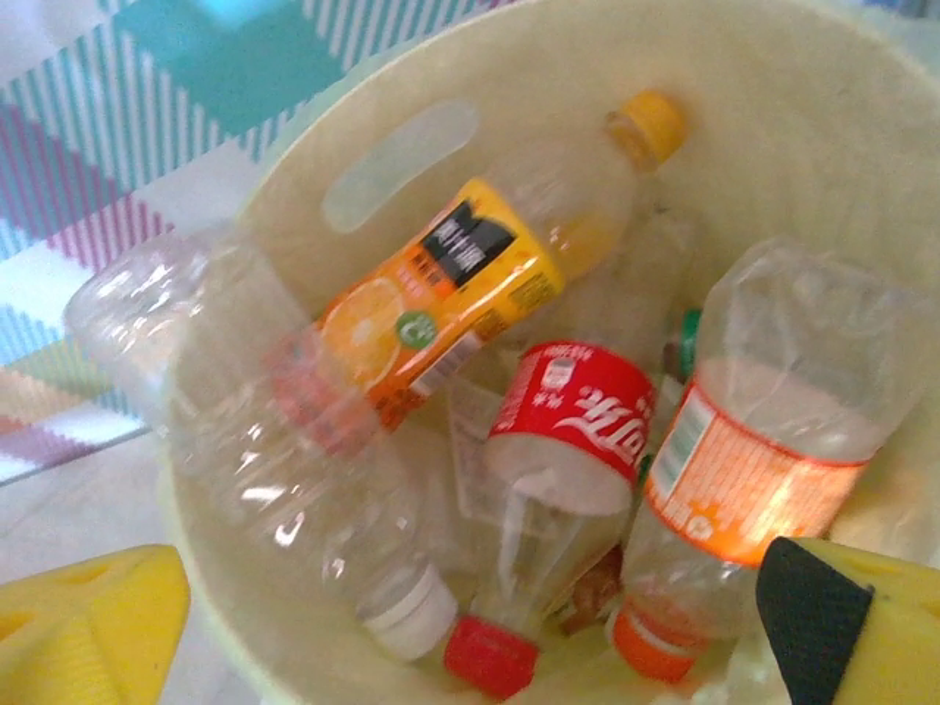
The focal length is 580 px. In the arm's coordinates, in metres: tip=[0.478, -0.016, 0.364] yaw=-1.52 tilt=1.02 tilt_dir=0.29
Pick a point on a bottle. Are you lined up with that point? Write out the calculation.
Bottle: at (814, 353)
Where the gripper would land if lowered vertically: (612, 629)
Gap right in the picture ≈ 0.072 m
Gap up in the picture ≈ 0.057 m
Picture right, in the arm's axes = (cos(yaw), sin(yaw)) = (cos(-1.52), sin(-1.52)) = (0.051, -0.999)
Picture up, in the arm's axes = (-sin(yaw), cos(yaw)) = (0.999, 0.051)
Move = gap right × picture right + gap up × picture up = 0.072 × (0.051, -0.999) + 0.057 × (0.999, 0.051) = (0.061, -0.069) m
Target = tip + move = (0.478, -0.016) + (0.061, -0.069) = (0.539, -0.085) m
Length of the move = √(0.061² + (-0.069)²) = 0.092 m
Lined up (within 0.02 m)? 0.092 ≥ 0.02, so no
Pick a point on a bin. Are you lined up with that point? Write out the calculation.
Bin: at (814, 146)
Where the gripper would land if lowered vertically: (612, 629)
Gap right in the picture ≈ 0.099 m
Gap up in the picture ≈ 0.148 m
Picture right, in the arm's axes = (cos(yaw), sin(yaw)) = (cos(-1.52), sin(-1.52)) = (0.051, -0.999)
Picture up, in the arm's axes = (-sin(yaw), cos(yaw)) = (0.999, 0.051)
Move = gap right × picture right + gap up × picture up = 0.099 × (0.051, -0.999) + 0.148 × (0.999, 0.051) = (0.153, -0.091) m
Target = tip + move = (0.478, -0.016) + (0.153, -0.091) = (0.631, -0.107) m
Length of the move = √(0.153² + (-0.091)²) = 0.178 m
Lined up (within 0.02 m)? 0.178 ≥ 0.02, so no
